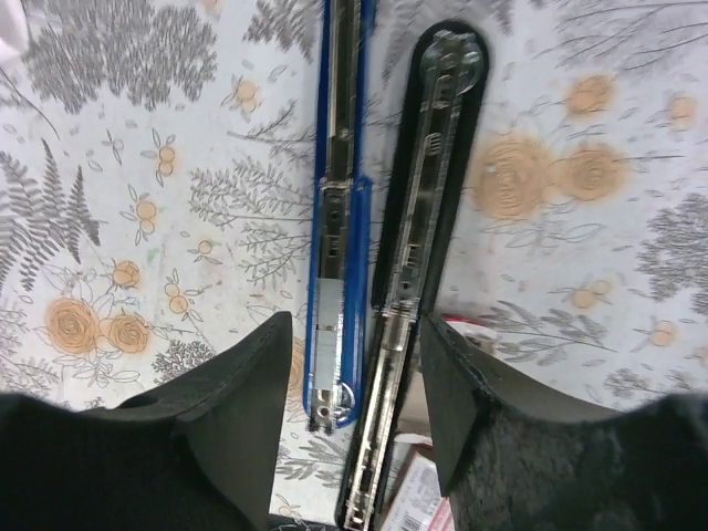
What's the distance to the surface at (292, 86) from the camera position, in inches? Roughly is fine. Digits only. 9
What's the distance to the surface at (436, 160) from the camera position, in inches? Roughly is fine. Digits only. 8
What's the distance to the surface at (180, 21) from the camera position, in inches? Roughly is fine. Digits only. 9
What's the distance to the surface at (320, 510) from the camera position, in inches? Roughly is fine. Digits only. 11
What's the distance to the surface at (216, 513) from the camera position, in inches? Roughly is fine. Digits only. 3
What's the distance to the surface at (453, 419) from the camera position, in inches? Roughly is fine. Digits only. 4
